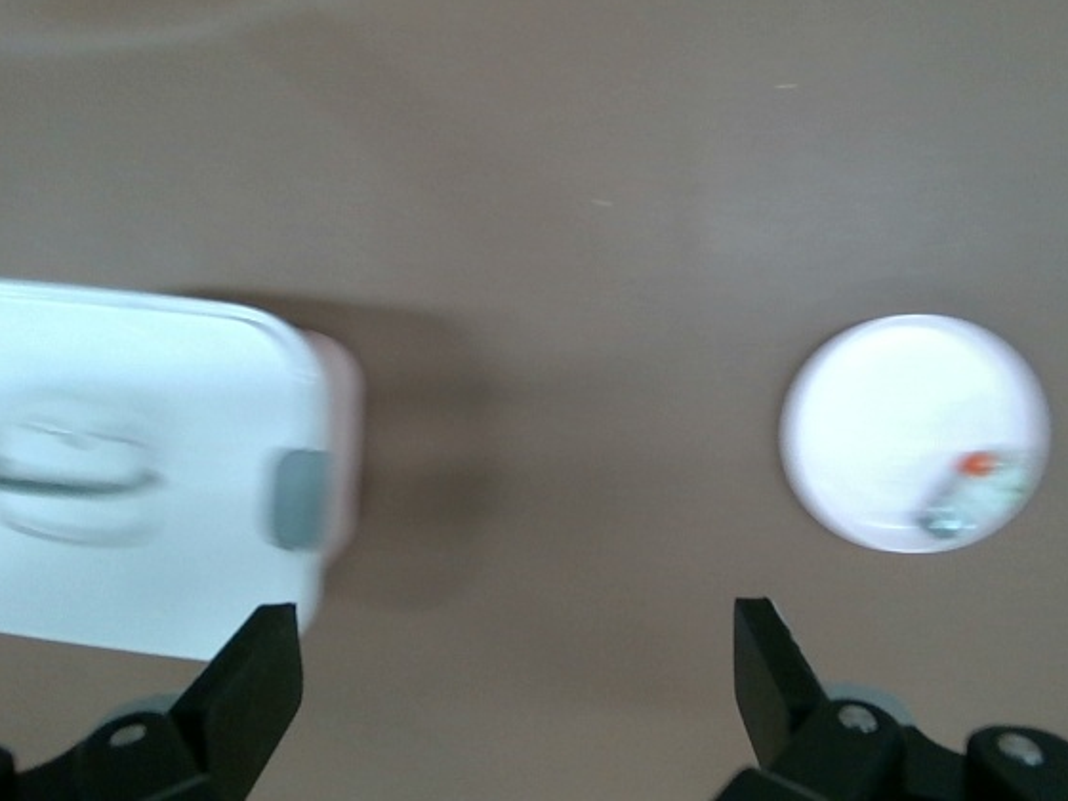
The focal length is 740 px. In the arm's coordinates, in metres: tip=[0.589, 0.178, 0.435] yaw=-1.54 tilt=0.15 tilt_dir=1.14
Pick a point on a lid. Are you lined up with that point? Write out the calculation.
Lid: at (138, 433)
Spot straight below the gripper: (618, 392)
Error right in the image ~ -0.306 m
Error up in the image ~ -0.012 m
Image right, in the arm's axes = (cos(yaw), sin(yaw)) = (cos(-1.54), sin(-1.54)) = (0.031, -1.000)
Image up, in the arm's axes = (-sin(yaw), cos(yaw)) = (1.000, 0.031)
Move = error right * image right + error up * image up = -0.306 * (0.031, -1.000) + (-0.012) * (1.000, 0.031) = (-0.021, 0.306) m
New position = tip + move = (0.589, 0.178) + (-0.021, 0.306) = (0.568, 0.484) m
Length of the move = sqrt((-0.021)**2 + 0.306**2) = 0.307 m
Lined up (within 0.02 m)? 0.307 >= 0.02, so no
